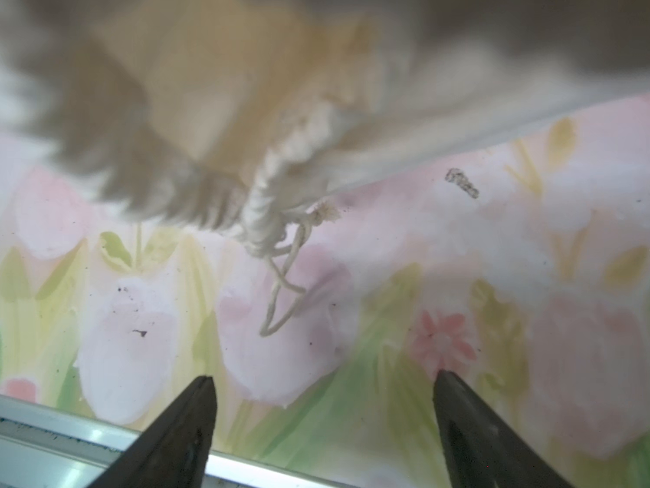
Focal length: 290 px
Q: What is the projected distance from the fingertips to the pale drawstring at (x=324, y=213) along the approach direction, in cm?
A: 7.2 cm
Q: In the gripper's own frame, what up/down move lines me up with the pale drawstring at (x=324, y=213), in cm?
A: up by 2.7 cm
